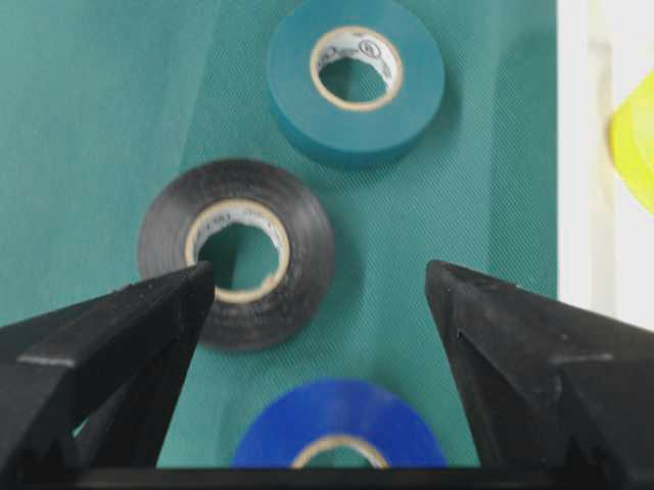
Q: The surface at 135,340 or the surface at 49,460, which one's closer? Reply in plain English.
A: Looks like the surface at 49,460.
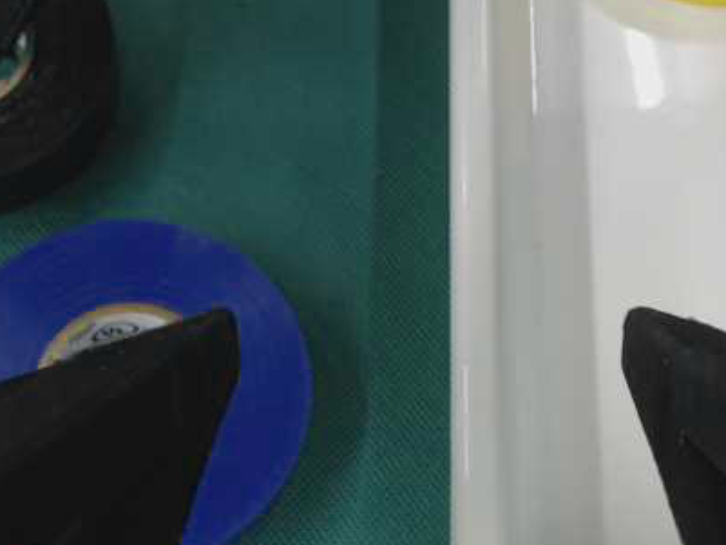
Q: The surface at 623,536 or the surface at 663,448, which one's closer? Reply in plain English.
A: Looks like the surface at 663,448.
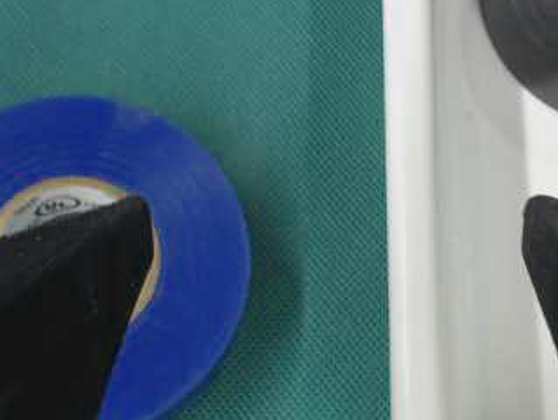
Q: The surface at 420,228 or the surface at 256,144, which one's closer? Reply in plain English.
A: Looks like the surface at 420,228.
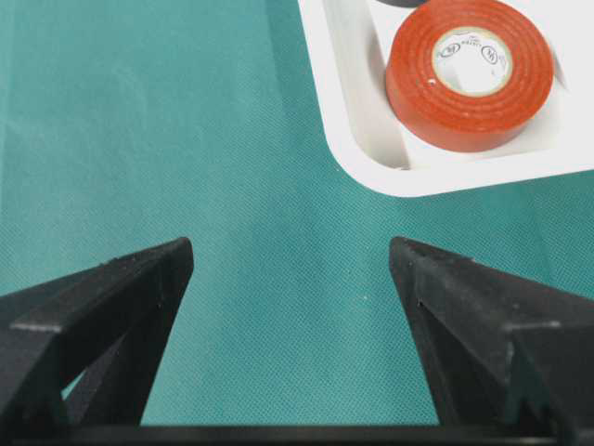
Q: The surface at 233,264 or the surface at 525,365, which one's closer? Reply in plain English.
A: Looks like the surface at 525,365.
